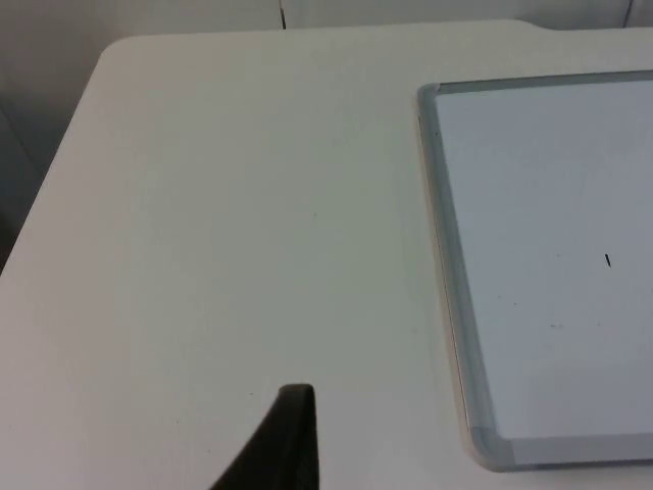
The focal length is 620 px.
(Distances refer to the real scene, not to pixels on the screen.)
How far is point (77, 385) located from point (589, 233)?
1.310 feet

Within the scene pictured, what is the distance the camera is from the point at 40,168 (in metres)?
0.867

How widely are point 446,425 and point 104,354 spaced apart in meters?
0.242

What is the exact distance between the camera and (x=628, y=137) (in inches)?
22.45

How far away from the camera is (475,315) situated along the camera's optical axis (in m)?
0.455

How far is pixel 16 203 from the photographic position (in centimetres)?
90.9

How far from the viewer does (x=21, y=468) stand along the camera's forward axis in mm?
396

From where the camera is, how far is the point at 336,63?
0.675m

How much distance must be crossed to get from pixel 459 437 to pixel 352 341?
9.8 centimetres

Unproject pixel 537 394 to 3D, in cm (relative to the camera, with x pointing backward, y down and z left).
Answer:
(-41.3, 9.1, -13.5)

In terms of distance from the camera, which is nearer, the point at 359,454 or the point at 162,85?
the point at 359,454

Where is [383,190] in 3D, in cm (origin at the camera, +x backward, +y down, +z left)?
(-54.6, -5.7, -4.6)

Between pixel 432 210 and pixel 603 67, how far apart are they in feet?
0.902

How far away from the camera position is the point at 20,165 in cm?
86.1

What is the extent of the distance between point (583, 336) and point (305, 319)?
196 millimetres

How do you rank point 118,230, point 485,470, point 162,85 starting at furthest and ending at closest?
point 162,85 > point 118,230 > point 485,470

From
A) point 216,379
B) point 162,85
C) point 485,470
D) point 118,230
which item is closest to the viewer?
point 485,470

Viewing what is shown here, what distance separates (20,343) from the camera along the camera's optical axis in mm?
458

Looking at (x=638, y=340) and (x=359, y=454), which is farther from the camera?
(x=638, y=340)

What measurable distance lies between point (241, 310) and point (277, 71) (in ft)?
1.025

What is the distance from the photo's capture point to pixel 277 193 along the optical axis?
1.801ft

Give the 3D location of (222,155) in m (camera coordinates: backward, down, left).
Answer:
(-0.585, -0.094, 0.100)
